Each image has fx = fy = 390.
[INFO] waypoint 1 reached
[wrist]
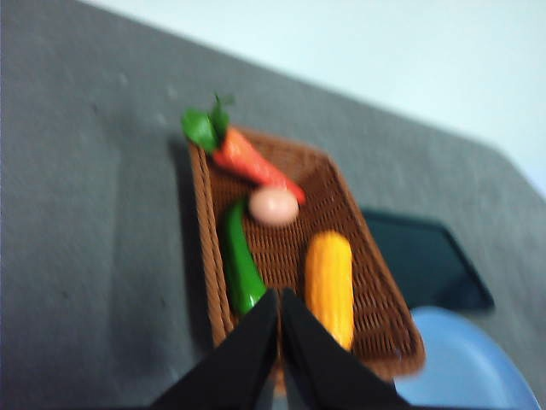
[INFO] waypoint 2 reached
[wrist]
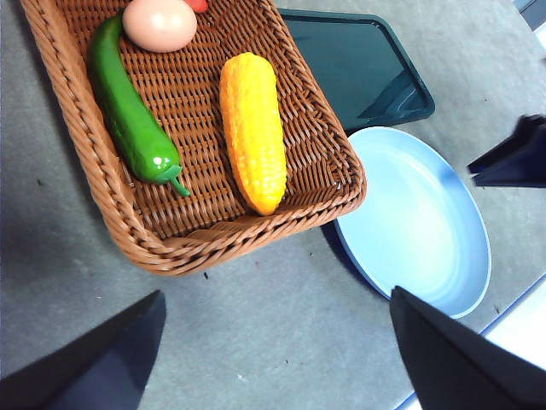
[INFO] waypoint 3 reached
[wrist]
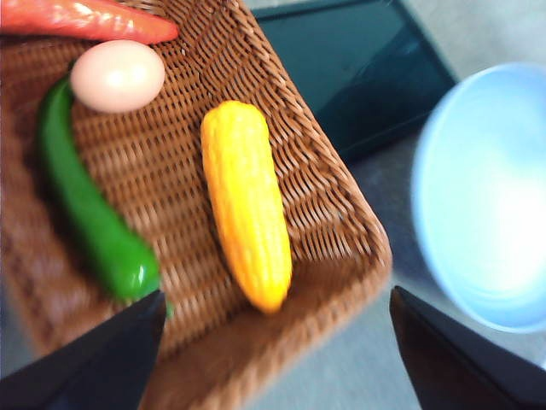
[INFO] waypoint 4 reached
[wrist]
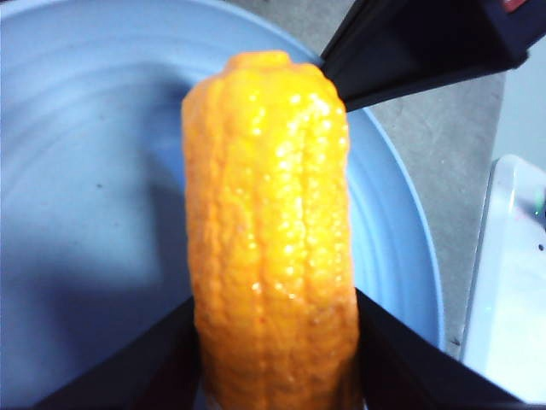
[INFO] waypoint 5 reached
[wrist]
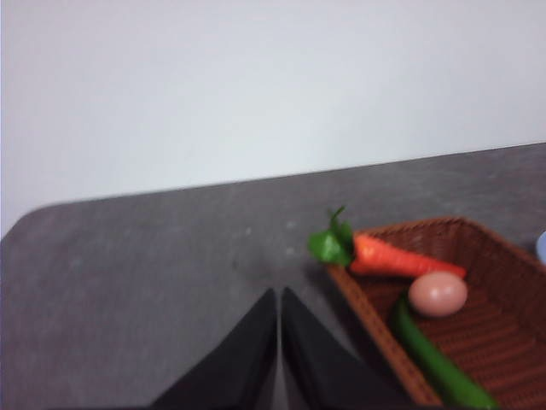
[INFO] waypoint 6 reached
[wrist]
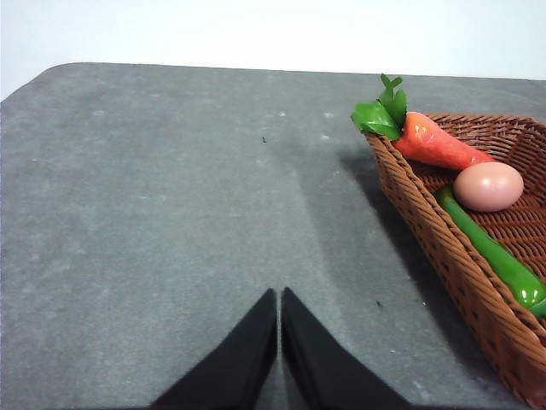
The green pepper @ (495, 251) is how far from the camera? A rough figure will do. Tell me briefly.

Looks like 25 cm.

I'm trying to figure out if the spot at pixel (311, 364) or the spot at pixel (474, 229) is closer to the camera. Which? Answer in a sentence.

The spot at pixel (311, 364) is in front.

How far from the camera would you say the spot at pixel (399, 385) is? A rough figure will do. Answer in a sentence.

I'd say 23 cm.

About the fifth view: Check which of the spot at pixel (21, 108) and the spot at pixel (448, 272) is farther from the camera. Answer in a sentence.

The farther one is the spot at pixel (21, 108).

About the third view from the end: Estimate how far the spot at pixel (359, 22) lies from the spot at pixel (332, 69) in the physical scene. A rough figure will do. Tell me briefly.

Straight line: 2 cm.

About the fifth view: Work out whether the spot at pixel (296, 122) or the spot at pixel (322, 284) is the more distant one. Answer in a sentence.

It would be the spot at pixel (296, 122).

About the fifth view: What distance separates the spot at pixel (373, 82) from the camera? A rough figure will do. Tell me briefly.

74 cm.

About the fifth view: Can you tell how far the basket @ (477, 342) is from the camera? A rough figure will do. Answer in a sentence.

It's 36 cm away.

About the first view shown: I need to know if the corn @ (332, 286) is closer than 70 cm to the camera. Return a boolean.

True

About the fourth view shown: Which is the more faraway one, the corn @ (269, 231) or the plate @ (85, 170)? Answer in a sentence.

That would be the plate.

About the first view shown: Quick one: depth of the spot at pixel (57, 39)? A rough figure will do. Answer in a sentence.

I'd say 52 cm.

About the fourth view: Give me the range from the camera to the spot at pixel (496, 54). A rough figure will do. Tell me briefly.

10 cm.

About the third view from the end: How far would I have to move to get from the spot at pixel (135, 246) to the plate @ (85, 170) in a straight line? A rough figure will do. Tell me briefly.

Best guess: 3 cm.

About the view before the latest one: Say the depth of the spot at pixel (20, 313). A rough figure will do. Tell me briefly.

About 45 cm from the camera.

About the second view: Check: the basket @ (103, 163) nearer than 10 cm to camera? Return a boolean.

False

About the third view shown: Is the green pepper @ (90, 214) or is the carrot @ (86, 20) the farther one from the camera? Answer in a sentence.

The carrot is further.

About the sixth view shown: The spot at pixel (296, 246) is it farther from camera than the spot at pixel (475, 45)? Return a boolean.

False

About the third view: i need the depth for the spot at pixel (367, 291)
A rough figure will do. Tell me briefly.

Estimated at 24 cm.

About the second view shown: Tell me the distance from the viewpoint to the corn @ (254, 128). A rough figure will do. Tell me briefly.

Approximately 29 cm.

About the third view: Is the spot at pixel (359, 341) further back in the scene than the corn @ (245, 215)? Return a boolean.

True

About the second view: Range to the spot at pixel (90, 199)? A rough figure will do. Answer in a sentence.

The camera is 27 cm from the spot at pixel (90, 199).

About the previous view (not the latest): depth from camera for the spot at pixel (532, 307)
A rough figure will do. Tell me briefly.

Somewhere near 37 cm.

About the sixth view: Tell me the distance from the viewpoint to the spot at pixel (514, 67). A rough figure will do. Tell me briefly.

About 74 cm from the camera.

